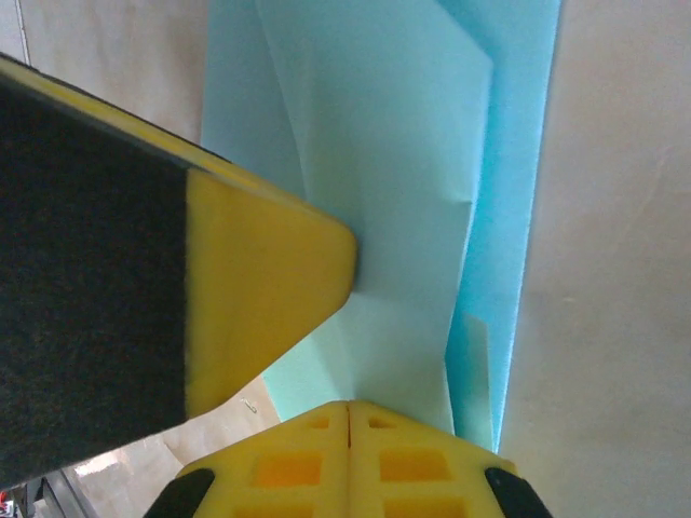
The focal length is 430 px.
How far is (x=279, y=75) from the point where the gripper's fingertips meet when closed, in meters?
0.083

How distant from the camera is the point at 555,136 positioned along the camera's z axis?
6.4cm

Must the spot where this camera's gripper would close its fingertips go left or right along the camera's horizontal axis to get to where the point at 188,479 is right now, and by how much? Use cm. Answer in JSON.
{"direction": "left", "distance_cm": 2.4}

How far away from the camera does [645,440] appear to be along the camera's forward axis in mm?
60

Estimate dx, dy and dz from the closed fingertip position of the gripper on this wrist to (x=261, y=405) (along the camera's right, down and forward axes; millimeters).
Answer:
(-24, 5, 26)

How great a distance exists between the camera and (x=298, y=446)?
7.1 centimetres

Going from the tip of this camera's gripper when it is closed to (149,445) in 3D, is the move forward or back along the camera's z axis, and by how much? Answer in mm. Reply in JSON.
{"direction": "forward", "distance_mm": 78}

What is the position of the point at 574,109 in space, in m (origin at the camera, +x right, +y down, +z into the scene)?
(0.034, -0.023, 0.062)

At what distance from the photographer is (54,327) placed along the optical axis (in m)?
0.051

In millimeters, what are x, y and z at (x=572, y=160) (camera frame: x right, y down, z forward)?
(34, -16, 63)

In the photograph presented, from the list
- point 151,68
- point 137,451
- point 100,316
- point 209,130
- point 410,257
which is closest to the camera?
point 100,316

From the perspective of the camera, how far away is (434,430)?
0.249ft

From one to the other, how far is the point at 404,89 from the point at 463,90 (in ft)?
0.039

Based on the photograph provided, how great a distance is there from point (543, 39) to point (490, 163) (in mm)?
20

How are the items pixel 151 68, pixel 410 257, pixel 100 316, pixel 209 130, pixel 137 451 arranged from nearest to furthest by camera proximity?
pixel 100 316 < pixel 410 257 < pixel 209 130 < pixel 151 68 < pixel 137 451

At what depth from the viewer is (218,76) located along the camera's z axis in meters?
0.120

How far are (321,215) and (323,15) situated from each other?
0.047 metres

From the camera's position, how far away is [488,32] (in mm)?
69

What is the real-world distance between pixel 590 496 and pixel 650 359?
24mm

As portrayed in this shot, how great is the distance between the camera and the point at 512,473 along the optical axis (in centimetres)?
6.3

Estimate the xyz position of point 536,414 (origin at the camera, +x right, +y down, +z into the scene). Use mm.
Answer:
(31, 25, 70)

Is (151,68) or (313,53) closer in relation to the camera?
(313,53)

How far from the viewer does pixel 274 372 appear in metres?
0.113

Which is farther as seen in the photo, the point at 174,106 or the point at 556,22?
the point at 174,106

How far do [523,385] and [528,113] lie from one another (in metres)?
0.044

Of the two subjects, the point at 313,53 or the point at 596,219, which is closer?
the point at 596,219

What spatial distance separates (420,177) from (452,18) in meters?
0.027
